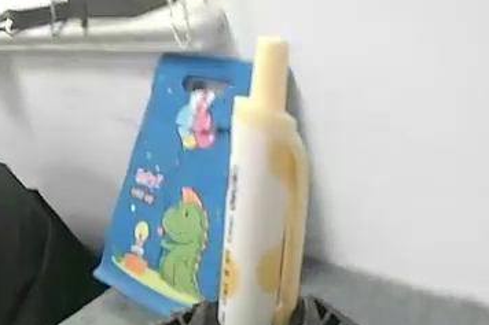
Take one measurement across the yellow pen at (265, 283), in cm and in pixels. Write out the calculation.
True span ≈ 1.5 cm
Endpoints: (223, 280), (298, 286)
Apparent span = √((298 − 223)² + (286 − 280)²) = 75 px
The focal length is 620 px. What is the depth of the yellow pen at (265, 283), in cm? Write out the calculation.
Distance from the camera = focal length × true span ÷ apparent span = 620 × 1.5 ÷ 75 = 12.4 cm
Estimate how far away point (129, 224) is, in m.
0.715
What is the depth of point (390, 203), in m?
0.612
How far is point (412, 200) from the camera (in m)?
0.594
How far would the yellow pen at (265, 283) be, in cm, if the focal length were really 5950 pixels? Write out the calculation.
Distance from the camera = focal length × true span ÷ apparent span = 5950 × 1.5 ÷ 75 = 119.0 cm
